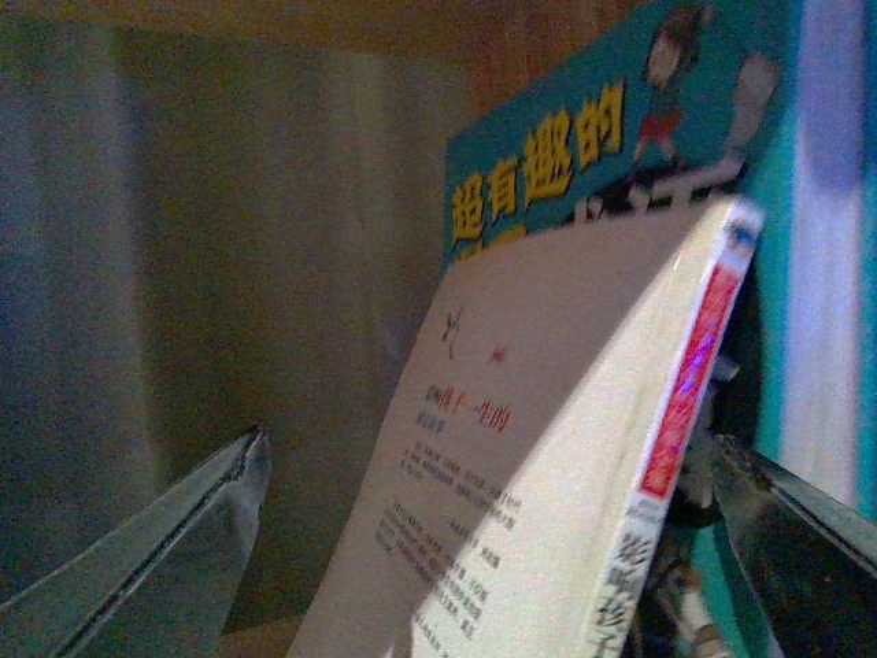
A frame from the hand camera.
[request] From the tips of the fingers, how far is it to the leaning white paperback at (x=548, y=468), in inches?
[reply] 1.1 inches.
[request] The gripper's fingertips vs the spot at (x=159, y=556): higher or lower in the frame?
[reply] Higher.
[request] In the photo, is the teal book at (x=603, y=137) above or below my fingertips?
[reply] Above.
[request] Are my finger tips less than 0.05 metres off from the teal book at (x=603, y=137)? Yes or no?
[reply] No.
